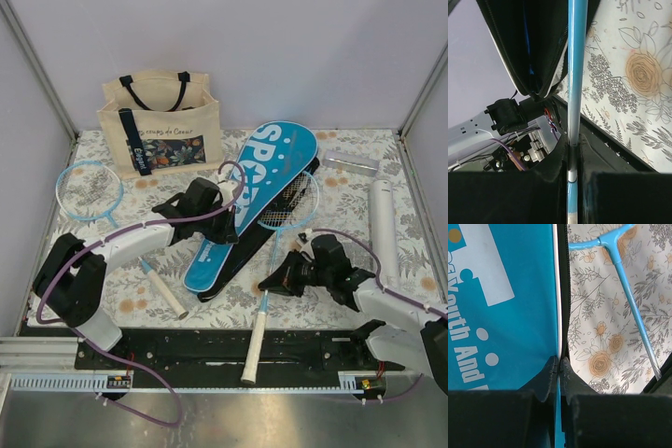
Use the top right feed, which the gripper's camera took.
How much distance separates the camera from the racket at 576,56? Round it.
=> 8 centimetres.
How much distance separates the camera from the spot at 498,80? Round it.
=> 76 centimetres.
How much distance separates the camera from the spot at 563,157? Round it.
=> 10 centimetres.
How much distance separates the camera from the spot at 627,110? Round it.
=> 19 centimetres.
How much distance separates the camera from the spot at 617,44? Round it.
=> 16 centimetres.
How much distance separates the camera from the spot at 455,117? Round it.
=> 75 centimetres.
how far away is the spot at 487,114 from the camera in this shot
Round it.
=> 47 centimetres.
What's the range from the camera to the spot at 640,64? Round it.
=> 15 centimetres.
